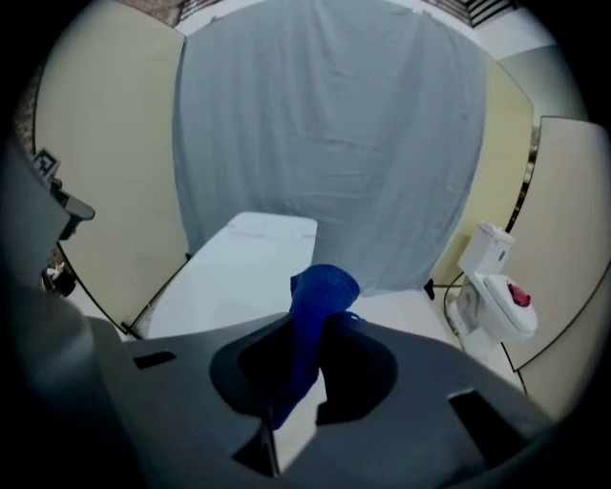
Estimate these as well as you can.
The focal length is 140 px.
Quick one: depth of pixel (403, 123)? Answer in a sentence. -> The distance from the camera to pixel (403, 123) comes out to 47 cm.
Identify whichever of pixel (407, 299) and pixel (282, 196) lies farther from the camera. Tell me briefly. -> For pixel (407, 299) versus pixel (282, 196), the deeper object is pixel (407, 299).
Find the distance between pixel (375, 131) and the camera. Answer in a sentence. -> The estimated depth of pixel (375, 131) from the camera is 52 cm.
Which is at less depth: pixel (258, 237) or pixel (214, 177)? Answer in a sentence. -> Weighing pixel (258, 237) against pixel (214, 177) for camera distance, the nearer is pixel (258, 237).
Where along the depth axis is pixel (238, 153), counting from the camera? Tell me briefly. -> Pixel (238, 153) appears at a camera distance of 67 cm.
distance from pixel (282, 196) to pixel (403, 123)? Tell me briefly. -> The straight-line distance between pixel (282, 196) and pixel (403, 123) is 69 cm.
